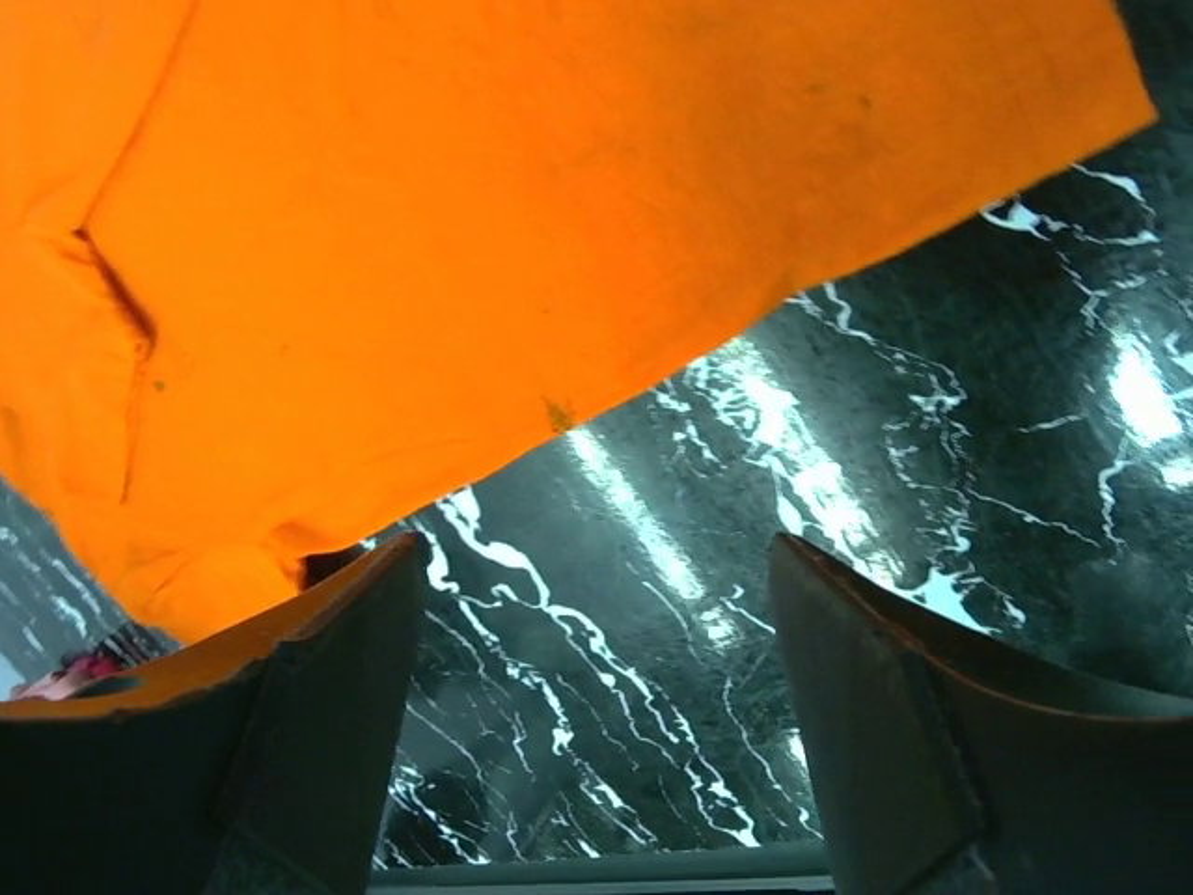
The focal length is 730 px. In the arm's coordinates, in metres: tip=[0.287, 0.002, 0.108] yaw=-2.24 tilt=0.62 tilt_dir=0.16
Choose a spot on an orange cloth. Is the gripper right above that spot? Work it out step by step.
Orange cloth: pixel (450, 224)
Where the gripper would land: (745, 390)
Offset right in the picture ≈ -0.105 m
Offset up in the picture ≈ 0.044 m
Picture right, in the arm's axes = (cos(yaw), sin(yaw)) = (cos(-2.24), sin(-2.24)) = (-0.620, -0.784)
Picture up, in the arm's axes = (-sin(yaw), cos(yaw)) = (0.784, -0.620)
Move = offset right · picture right + offset up · picture up = -0.105 · (-0.620, -0.784) + 0.044 · (0.784, -0.620) = (0.100, 0.055) m
New position = tip + move = (0.287, 0.002) + (0.100, 0.055) = (0.387, 0.057) m
Distance to move = √(0.100² + 0.055²) = 0.114 m
Lined up (within 0.02 m)? 0.114 ≥ 0.02, so no
